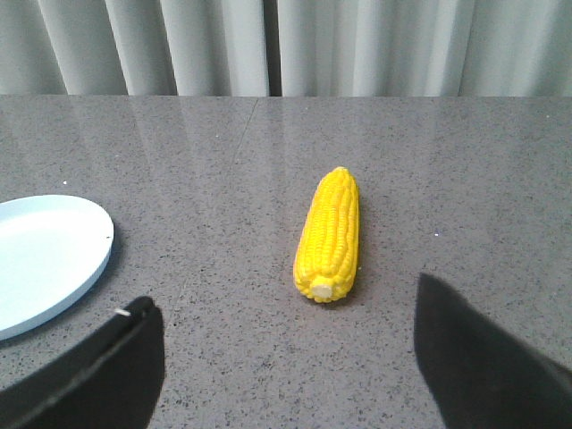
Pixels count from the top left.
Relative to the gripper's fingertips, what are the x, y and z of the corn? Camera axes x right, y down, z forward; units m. (0.031, 0.008, 0.230)
